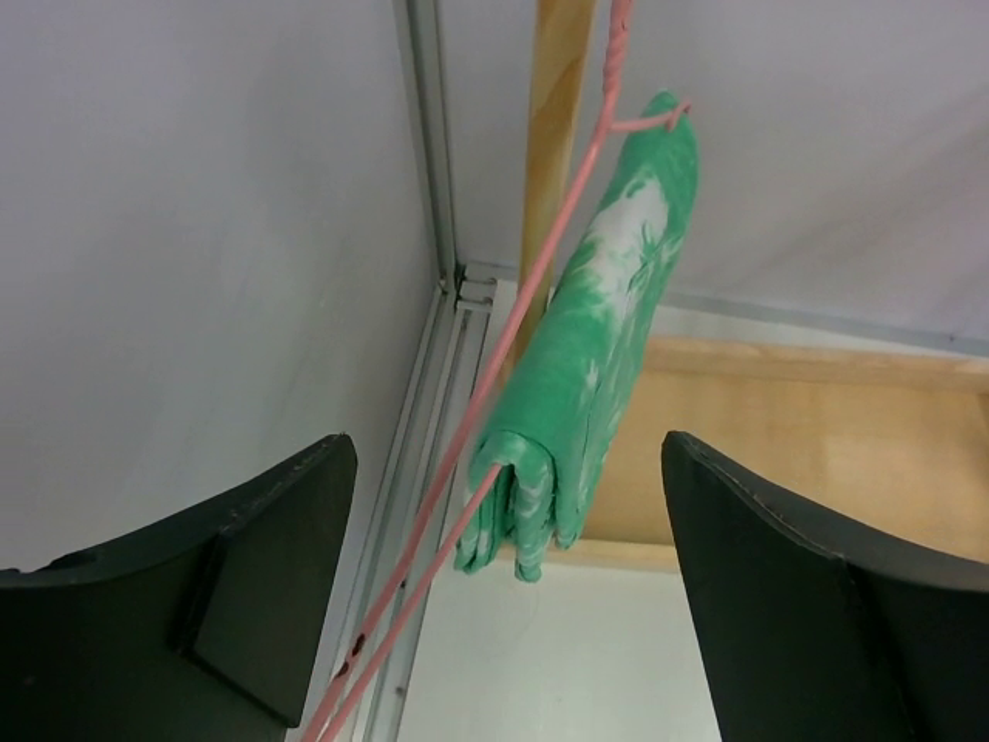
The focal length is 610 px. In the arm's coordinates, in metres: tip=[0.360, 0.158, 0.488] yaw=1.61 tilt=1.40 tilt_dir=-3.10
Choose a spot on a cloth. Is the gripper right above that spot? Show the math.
Cloth: at (547, 432)
Going straight down, the gripper lands at: (505, 652)
Offset right in the image ≈ 0.018 m
Offset up in the image ≈ 0.055 m
Image right, in the arm's axes = (cos(yaw), sin(yaw)) = (cos(1.61), sin(1.61)) = (-0.039, 0.999)
Image up, in the arm's axes = (-sin(yaw), cos(yaw)) = (-0.999, -0.039)
Move = offset right × image right + offset up × image up = 0.018 × (-0.039, 0.999) + 0.055 × (-0.999, -0.039) = (-0.056, 0.016) m
Goal = tip + move = (0.360, 0.158) + (-0.056, 0.016) = (0.304, 0.174) m
Length of the move = √((-0.056)² + 0.016²) = 0.058 m
Lined up (within 0.02 m)? 0.058 ≥ 0.02, so no
